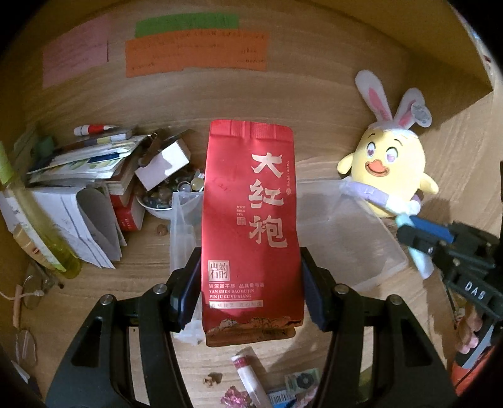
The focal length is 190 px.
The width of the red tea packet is 5.1 cm.
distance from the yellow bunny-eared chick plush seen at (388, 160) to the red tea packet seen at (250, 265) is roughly 29.7 cm
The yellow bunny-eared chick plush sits 25.5 cm from the camera.
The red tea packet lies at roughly 9.3 cm from the camera.
